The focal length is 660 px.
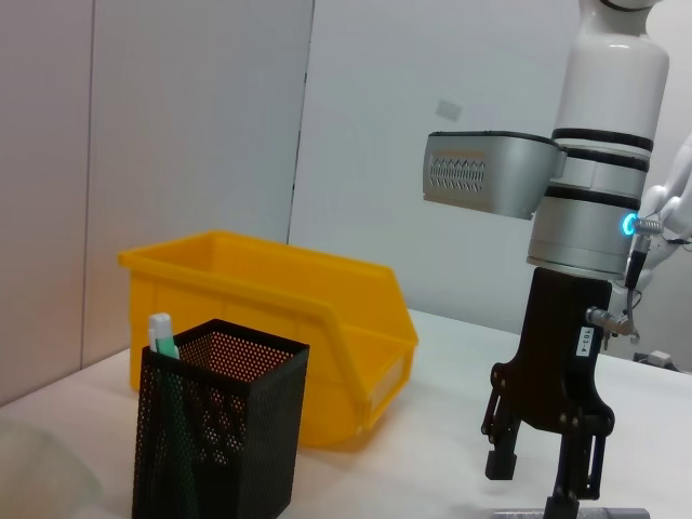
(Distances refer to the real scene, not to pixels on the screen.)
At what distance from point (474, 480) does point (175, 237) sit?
37.8cm

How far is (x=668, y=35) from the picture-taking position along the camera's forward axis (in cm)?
238.0

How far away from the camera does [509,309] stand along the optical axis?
876 millimetres

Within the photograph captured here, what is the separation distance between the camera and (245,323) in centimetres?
48.7

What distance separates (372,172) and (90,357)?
0.455 m

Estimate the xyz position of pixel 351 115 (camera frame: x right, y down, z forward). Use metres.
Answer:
(0.018, -0.198, 0.888)

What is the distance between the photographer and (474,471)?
499mm

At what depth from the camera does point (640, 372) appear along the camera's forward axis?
0.754m

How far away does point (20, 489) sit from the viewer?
0.356m

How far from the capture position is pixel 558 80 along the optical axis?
2.620 feet

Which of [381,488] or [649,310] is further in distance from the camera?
[649,310]

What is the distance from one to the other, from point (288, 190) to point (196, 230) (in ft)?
0.763

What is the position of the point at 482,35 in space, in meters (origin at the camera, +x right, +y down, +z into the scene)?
(0.177, -0.279, 0.813)

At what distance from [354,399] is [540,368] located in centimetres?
13.6

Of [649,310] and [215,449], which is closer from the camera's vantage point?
[215,449]

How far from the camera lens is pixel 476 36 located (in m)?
0.816

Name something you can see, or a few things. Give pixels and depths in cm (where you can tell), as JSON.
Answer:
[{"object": "bin", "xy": [271, 314], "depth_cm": 47.4}, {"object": "knife", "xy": [616, 514]}, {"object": "pen holder", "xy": [217, 434], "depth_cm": 35.7}]

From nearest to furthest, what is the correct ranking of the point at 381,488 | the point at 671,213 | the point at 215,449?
the point at 215,449
the point at 381,488
the point at 671,213
